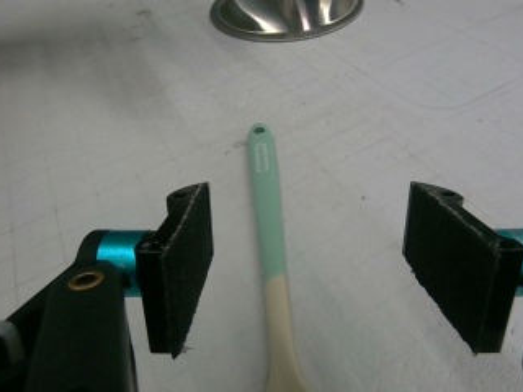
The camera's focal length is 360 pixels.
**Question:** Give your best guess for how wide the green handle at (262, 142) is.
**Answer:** 14 mm.

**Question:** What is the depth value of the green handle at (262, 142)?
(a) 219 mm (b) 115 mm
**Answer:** a

